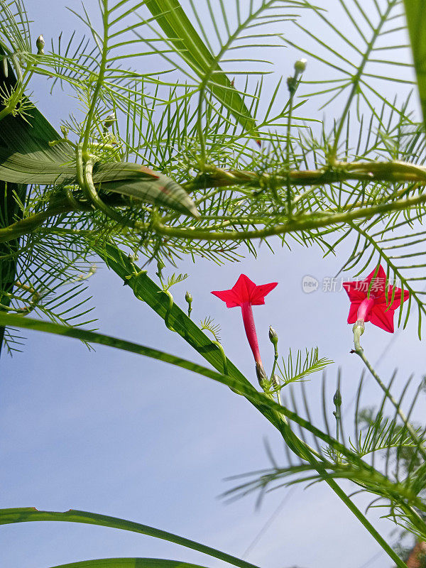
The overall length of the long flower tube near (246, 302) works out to 3 cm.
